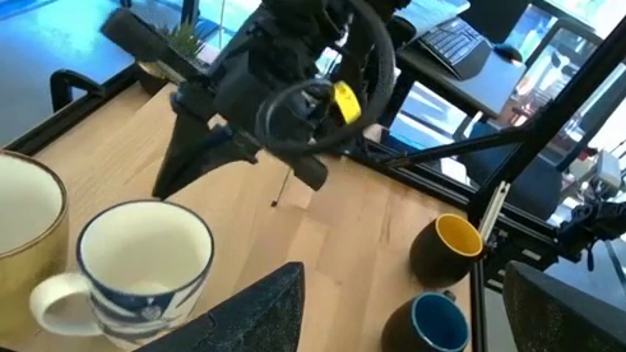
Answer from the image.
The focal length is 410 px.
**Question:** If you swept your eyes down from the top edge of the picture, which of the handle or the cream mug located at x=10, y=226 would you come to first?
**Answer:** The cream mug.

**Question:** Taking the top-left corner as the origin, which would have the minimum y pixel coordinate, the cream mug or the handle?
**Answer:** The cream mug.

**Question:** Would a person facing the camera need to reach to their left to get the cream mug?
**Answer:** No.

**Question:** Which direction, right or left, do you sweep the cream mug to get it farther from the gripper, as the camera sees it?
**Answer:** Left.

